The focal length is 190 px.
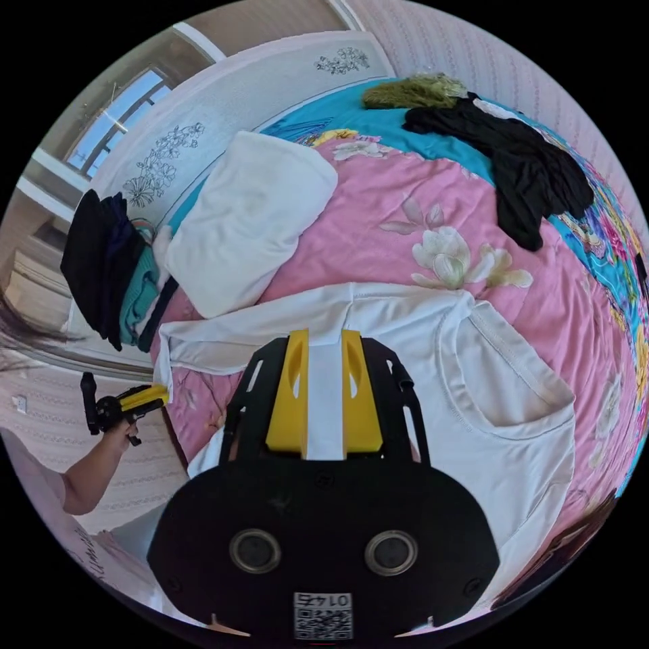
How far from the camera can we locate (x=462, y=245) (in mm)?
206

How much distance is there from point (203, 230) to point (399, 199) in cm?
31.1

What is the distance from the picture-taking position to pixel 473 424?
0.169 metres

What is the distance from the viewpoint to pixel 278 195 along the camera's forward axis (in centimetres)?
21.4

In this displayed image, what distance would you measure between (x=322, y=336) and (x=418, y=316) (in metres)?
0.121

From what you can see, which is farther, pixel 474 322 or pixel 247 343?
pixel 247 343

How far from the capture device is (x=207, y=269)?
245 mm

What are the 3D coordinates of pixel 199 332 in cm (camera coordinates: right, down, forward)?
(-24.5, 0.0, 33.0)

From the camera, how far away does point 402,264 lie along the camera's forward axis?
23.3cm

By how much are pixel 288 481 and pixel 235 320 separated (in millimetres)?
286

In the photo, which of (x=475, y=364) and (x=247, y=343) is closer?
(x=475, y=364)

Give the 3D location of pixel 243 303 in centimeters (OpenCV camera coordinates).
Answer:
(-12.7, -4.6, 28.0)

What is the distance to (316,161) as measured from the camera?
20.0 cm

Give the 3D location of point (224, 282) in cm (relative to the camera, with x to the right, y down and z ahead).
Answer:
(-14.6, -7.2, 25.1)

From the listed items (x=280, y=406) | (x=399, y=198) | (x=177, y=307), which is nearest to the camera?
(x=280, y=406)

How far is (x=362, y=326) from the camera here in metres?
0.233

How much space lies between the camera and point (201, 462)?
0.886 feet

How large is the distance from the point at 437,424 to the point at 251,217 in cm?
35.2

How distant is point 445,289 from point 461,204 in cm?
15.5

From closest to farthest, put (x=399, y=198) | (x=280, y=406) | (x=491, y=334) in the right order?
(x=280, y=406) → (x=491, y=334) → (x=399, y=198)

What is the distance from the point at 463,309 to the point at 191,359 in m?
0.463

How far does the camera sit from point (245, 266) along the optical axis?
9.82 inches
